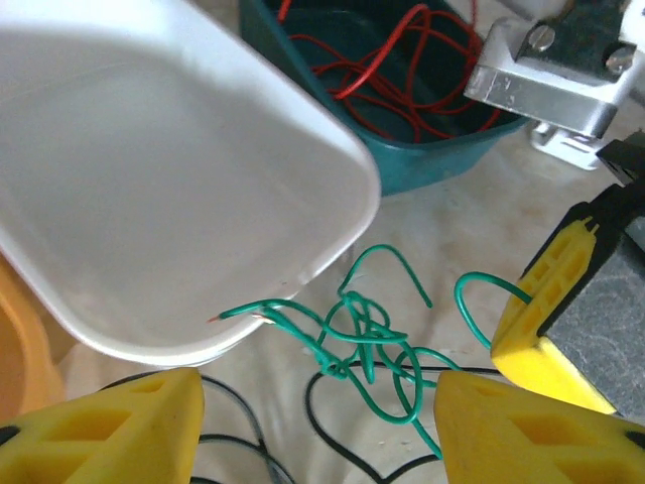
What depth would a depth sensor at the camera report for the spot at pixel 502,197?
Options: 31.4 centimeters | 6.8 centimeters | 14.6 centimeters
31.4 centimeters

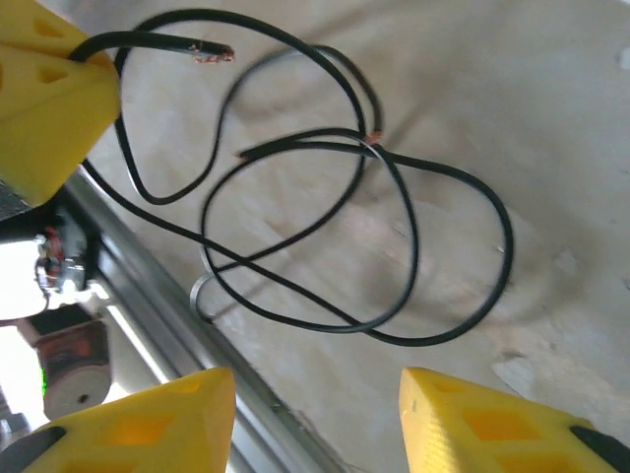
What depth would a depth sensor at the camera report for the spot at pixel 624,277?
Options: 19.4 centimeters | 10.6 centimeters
10.6 centimeters

